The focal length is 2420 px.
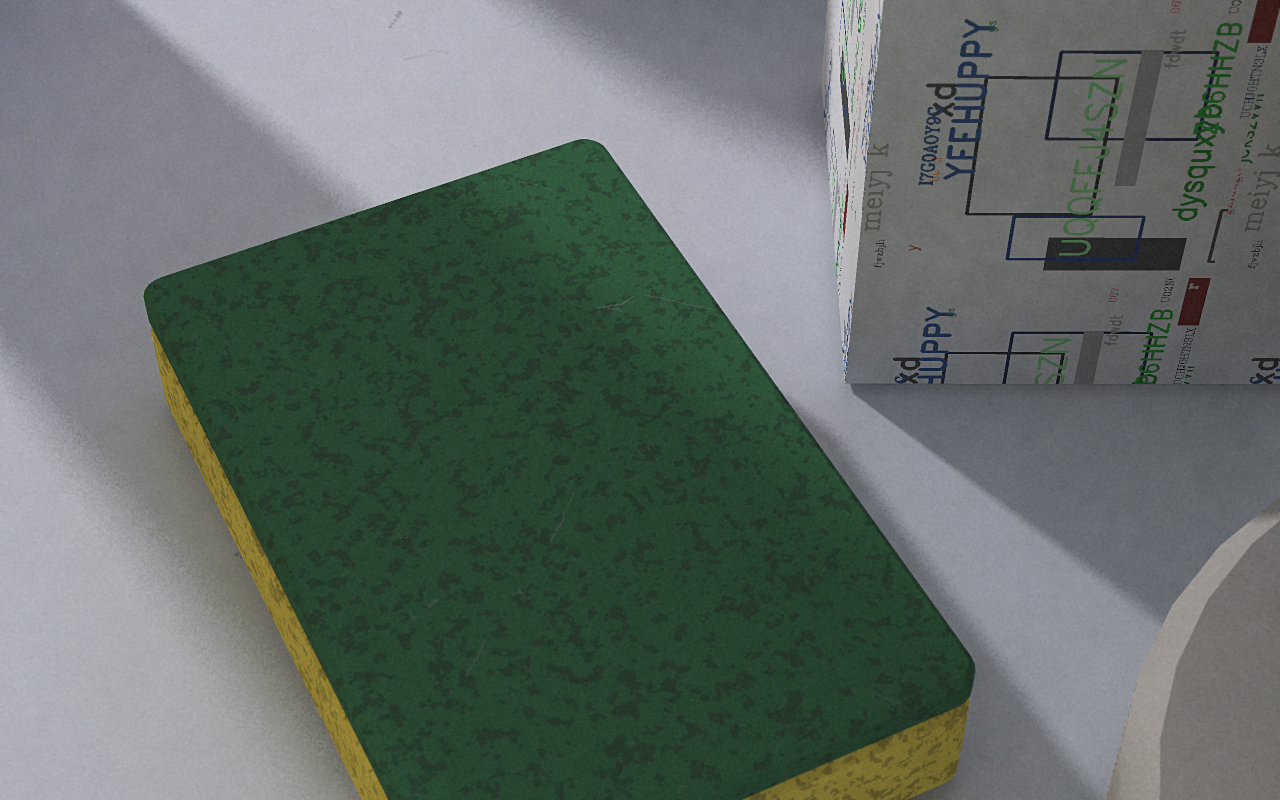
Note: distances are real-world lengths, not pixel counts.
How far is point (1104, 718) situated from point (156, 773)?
12.8cm

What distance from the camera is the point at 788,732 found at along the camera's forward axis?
298 millimetres

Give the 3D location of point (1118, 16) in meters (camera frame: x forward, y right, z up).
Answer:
(0.315, 0.062, 0.050)

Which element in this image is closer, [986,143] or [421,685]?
[421,685]

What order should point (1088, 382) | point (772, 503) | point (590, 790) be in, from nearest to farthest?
point (590, 790)
point (772, 503)
point (1088, 382)

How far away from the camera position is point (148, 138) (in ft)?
1.33

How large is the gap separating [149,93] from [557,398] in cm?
11.9

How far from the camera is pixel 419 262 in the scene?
0.35 m

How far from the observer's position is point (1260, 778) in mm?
282

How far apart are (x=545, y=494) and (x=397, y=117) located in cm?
10.9

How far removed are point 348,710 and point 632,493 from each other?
4.9 cm

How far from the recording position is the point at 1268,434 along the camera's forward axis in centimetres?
36.3

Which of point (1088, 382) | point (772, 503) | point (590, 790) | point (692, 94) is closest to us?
point (590, 790)

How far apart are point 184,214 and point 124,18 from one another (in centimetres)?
5.2

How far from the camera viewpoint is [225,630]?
1.110 ft

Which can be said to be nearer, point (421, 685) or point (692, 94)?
point (421, 685)

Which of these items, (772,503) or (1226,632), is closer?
(1226,632)

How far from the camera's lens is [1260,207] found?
341 millimetres

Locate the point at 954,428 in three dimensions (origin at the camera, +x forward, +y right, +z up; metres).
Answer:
(0.364, 0.047, -0.004)

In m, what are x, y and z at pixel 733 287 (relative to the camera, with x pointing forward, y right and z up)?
(0.383, 0.015, 0.018)

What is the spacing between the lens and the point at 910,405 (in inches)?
14.44

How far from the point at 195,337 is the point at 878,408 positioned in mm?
102

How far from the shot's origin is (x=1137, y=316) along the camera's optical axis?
0.36 meters
